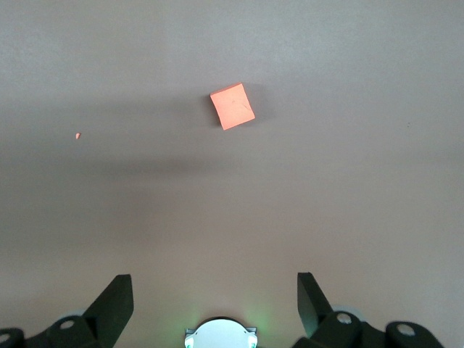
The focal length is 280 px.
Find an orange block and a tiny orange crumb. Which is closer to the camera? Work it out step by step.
Orange block: pixel (233, 106), depth ≈ 48.1 cm
Tiny orange crumb: pixel (77, 136), depth ≈ 54.6 cm
Compare the depths: 48.1 < 54.6
Answer: orange block
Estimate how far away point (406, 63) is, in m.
0.514
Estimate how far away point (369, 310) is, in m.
0.718
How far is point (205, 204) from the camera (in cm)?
60.2
